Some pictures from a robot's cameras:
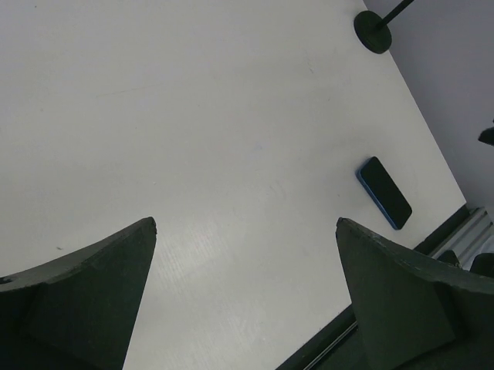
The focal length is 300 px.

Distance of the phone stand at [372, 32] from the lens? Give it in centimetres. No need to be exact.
73

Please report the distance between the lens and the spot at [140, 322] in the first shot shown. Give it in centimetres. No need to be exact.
37

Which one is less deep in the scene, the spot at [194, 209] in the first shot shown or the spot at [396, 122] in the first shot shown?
spot at [194, 209] in the first shot shown

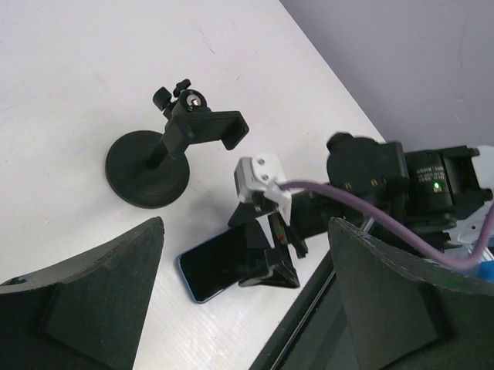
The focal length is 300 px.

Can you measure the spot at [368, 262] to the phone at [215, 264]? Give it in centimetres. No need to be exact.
34

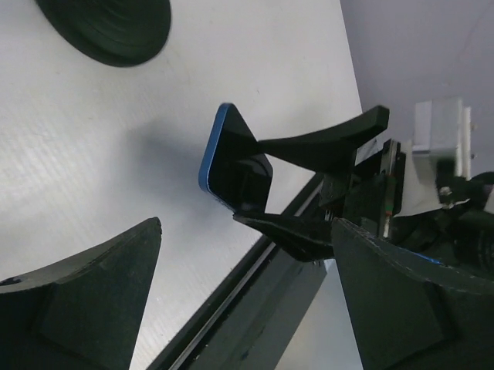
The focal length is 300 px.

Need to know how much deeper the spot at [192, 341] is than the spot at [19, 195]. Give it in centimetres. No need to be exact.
11

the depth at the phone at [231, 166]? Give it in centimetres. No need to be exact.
24

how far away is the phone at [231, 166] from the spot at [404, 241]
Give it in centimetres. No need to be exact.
15

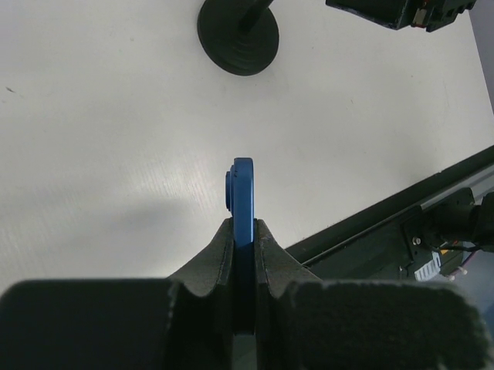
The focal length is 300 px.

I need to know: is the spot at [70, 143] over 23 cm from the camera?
yes

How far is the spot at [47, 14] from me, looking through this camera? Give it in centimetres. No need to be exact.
32

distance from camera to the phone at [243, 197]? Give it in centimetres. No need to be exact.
12

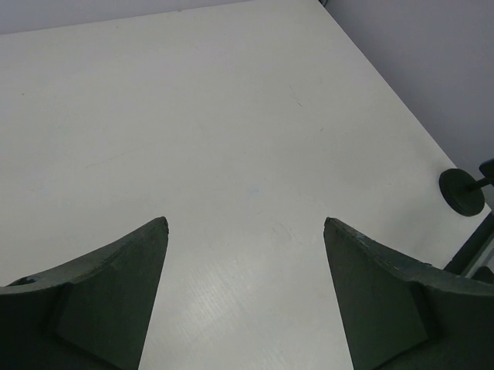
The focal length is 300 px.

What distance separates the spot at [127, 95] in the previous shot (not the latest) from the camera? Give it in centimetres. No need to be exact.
34

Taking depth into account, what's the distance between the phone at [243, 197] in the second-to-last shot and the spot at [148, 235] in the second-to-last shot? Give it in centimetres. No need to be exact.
26

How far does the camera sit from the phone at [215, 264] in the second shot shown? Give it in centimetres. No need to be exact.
42

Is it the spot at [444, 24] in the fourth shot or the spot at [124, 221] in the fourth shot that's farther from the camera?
spot at [124, 221] in the fourth shot

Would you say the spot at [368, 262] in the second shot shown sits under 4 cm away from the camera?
no

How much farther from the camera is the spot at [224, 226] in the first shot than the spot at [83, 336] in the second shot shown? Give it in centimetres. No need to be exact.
36

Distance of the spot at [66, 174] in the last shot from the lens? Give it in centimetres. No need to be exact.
41

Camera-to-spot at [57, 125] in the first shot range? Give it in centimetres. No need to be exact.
38

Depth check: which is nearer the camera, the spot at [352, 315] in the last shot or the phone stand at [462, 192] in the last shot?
spot at [352, 315] in the last shot

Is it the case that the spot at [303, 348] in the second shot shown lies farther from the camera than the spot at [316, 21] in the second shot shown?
no

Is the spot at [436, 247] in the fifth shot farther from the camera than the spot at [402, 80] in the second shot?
no

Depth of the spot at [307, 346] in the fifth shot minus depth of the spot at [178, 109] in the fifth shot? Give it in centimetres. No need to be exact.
-8

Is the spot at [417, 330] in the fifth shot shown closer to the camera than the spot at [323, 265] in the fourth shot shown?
yes

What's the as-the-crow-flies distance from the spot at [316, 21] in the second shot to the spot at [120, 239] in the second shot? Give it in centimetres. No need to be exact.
80

